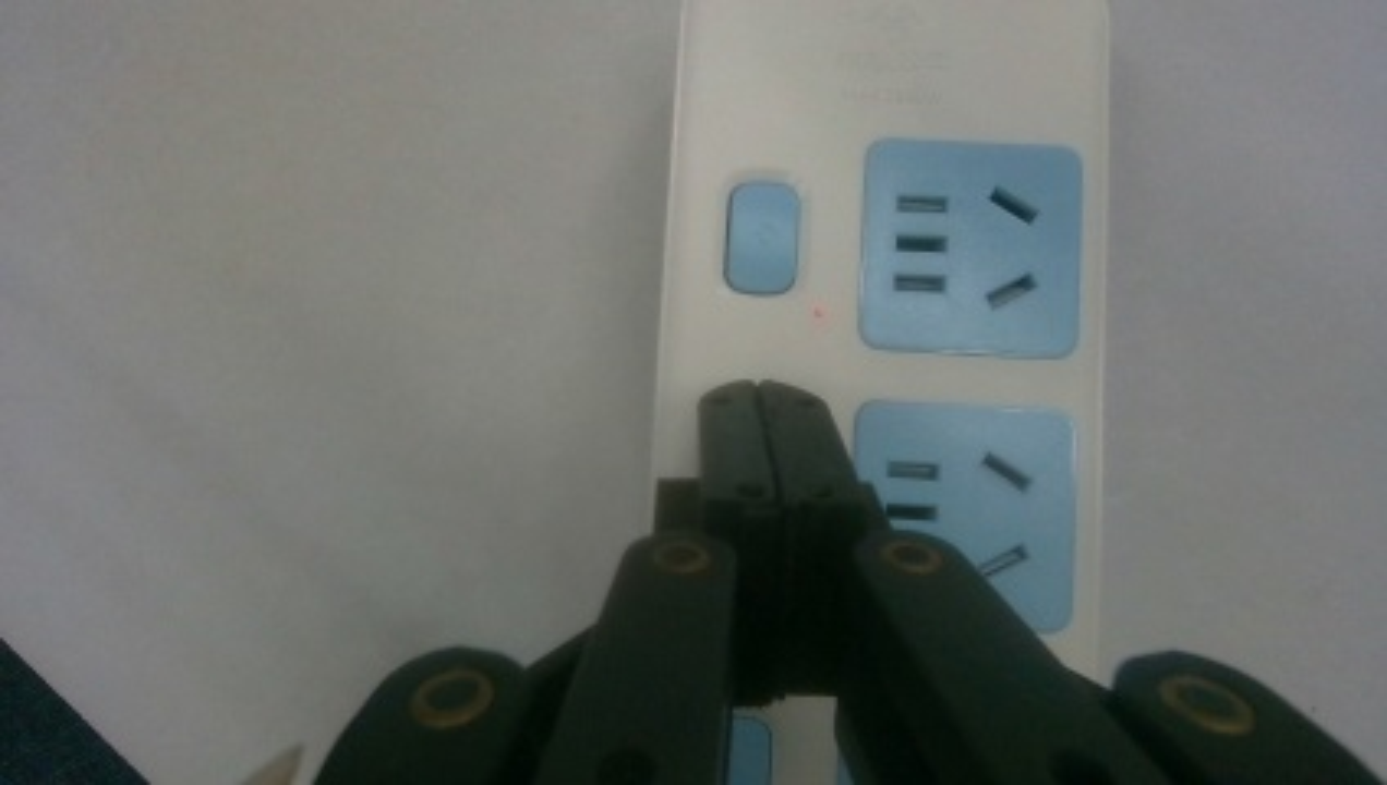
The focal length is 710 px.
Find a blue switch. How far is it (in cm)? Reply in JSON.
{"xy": [760, 240], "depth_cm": 11.2}
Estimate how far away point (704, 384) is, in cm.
11.2
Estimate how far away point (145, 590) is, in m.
0.140
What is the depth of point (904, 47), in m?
0.114
